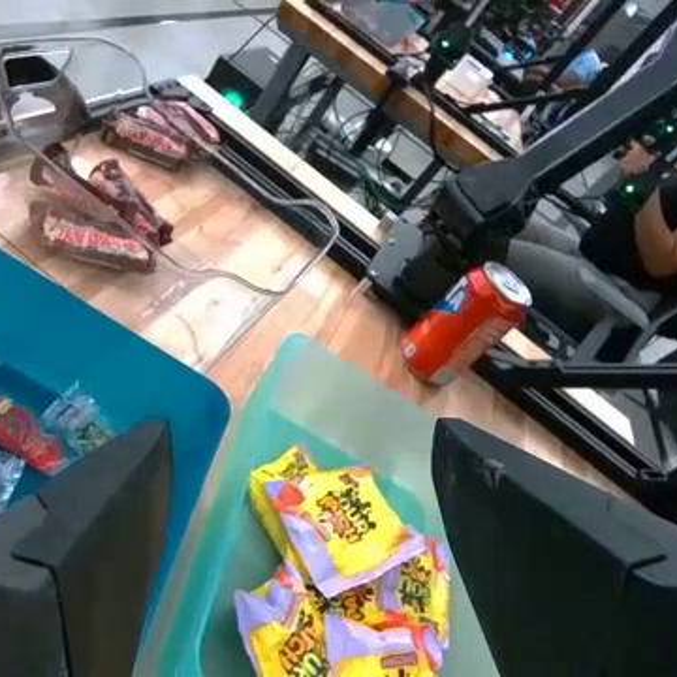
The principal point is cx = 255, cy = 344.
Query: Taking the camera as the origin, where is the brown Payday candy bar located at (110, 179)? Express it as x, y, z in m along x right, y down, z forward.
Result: (-0.116, -0.132, 0.492)
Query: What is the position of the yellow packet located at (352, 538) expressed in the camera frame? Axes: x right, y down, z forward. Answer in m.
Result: (0.061, 0.121, 0.377)
